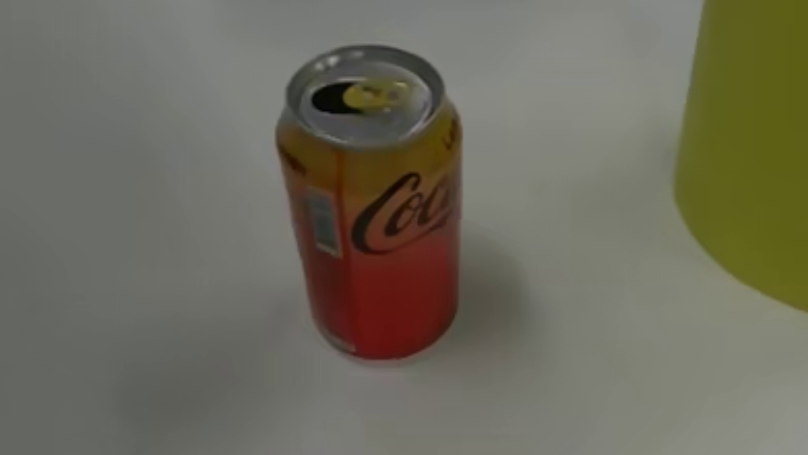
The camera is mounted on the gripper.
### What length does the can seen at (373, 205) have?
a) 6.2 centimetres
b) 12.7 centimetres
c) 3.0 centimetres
b) 12.7 centimetres

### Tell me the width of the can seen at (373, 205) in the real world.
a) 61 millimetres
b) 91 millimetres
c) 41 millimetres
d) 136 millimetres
a) 61 millimetres

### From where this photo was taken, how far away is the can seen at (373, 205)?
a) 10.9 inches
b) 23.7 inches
a) 10.9 inches

